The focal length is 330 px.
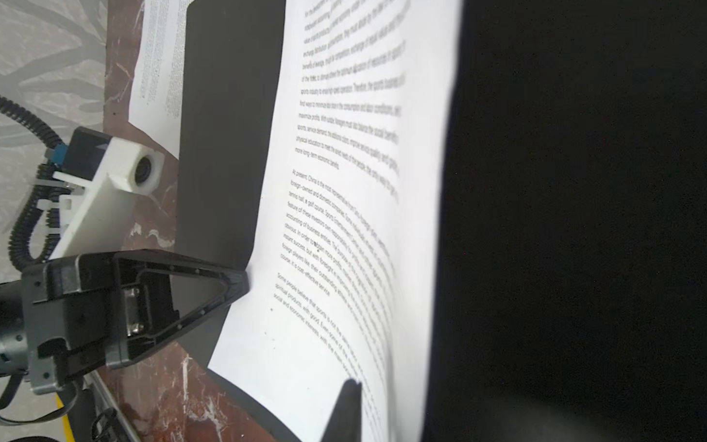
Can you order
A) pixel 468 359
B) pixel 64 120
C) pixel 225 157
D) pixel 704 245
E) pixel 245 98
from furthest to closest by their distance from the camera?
pixel 64 120
pixel 225 157
pixel 245 98
pixel 468 359
pixel 704 245

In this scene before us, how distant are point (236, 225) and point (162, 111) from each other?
0.212 meters

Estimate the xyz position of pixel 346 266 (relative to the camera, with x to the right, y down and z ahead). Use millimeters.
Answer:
(-3, 21, 168)

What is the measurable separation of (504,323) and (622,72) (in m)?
0.083

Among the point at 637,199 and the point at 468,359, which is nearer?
the point at 637,199

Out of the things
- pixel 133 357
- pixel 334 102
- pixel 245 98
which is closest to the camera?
pixel 334 102

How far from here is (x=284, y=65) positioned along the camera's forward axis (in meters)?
0.208

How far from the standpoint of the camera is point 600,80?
3.70 inches

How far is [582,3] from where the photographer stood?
9.7 centimetres

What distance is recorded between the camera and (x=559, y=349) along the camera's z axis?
0.104 m

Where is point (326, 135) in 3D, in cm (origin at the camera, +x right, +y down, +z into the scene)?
(-1.4, -4.3, 17.8)

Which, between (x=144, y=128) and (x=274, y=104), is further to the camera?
(x=144, y=128)

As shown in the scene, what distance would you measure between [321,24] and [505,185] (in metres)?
0.133

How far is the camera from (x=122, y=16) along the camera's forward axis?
50.9cm

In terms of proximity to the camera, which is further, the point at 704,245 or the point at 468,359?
the point at 468,359

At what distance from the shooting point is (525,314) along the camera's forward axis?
111mm

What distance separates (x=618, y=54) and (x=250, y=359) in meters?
0.250

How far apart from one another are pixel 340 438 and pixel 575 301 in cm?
8.0

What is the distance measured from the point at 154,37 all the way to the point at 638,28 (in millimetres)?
478

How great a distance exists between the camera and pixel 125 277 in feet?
0.708

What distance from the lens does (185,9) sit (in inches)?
13.19

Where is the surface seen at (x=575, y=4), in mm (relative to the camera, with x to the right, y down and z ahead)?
(71, -64, 98)

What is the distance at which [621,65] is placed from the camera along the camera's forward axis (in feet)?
0.296
